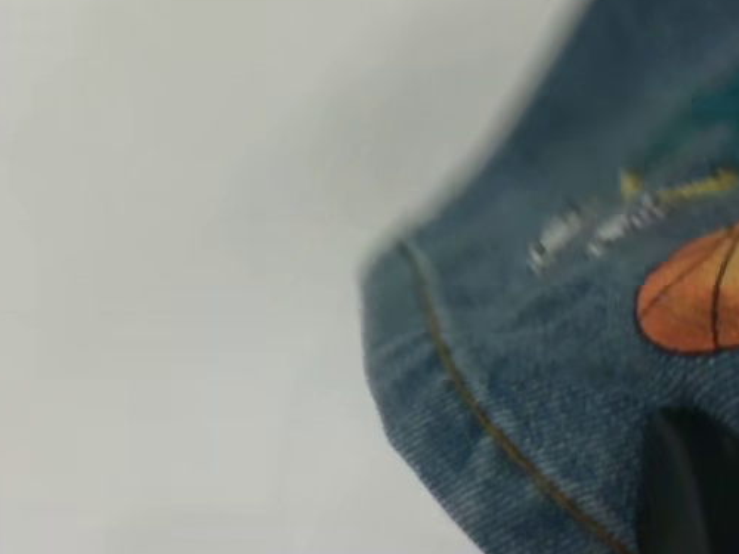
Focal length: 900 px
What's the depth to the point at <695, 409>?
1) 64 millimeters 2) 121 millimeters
2)
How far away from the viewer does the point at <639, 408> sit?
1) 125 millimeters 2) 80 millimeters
1)
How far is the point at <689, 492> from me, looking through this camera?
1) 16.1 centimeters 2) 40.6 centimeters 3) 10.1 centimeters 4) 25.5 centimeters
3)
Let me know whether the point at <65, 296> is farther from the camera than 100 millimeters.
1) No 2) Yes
2)
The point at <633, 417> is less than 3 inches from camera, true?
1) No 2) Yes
1)
